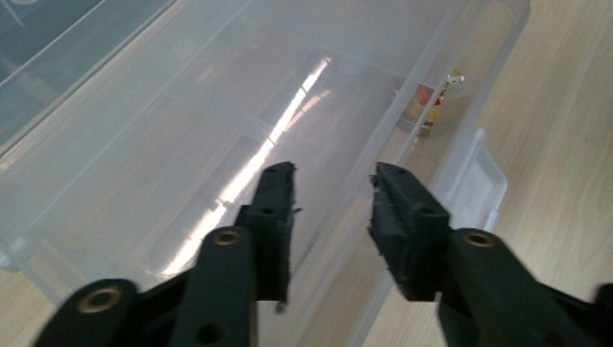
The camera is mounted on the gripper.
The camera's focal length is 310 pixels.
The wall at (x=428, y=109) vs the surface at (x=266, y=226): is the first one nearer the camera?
no
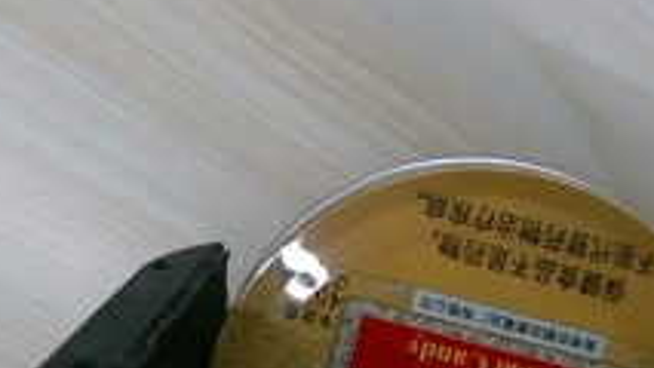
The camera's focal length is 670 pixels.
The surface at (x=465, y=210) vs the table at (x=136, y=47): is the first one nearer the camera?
yes
